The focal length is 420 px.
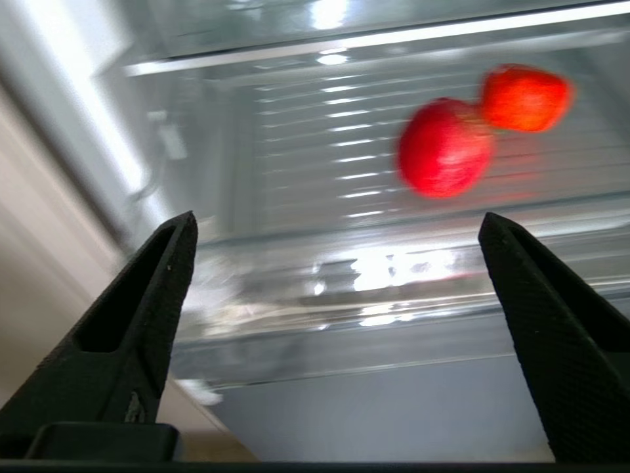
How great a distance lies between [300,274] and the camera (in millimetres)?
388

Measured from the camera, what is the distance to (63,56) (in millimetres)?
245

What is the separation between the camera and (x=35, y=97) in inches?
9.95

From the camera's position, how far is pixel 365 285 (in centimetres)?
38.7

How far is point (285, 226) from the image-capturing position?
0.39 meters

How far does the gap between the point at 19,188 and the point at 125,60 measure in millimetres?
153

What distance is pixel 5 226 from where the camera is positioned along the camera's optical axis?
0.36m

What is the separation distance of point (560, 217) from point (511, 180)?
2.12 inches

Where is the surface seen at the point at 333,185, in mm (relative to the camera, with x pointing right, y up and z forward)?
(16, 47, 397)

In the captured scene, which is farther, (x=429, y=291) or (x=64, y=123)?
(x=429, y=291)

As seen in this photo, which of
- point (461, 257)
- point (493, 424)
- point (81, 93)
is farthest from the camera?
point (493, 424)

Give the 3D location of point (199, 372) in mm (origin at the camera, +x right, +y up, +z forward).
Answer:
(-120, -142, 437)

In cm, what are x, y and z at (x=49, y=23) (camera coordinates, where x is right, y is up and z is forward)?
(-14.7, 11.8, 23.0)

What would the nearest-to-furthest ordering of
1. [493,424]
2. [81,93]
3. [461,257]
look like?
[81,93], [461,257], [493,424]

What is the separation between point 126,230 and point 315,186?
0.568 ft

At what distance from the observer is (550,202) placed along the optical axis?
0.39 meters

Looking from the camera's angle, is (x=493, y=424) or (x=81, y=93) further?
(x=493, y=424)

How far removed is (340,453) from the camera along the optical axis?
0.87 metres

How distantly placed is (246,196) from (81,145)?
0.14m

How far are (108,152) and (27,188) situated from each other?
93 mm

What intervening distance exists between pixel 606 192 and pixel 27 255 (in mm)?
546

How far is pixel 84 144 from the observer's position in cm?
28.8

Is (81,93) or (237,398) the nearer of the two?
(81,93)
